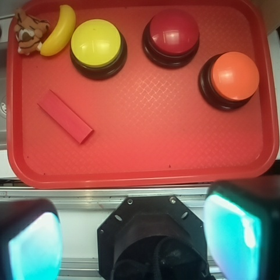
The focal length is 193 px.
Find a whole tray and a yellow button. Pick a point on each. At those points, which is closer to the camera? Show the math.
Whole tray: at (144, 170), depth ~ 29.0 cm
Yellow button: at (95, 41), depth ~ 25.7 cm
Comparison: 25.7 < 29.0
Closer: yellow button
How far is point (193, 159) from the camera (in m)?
0.29
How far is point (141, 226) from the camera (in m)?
0.23
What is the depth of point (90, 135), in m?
0.29
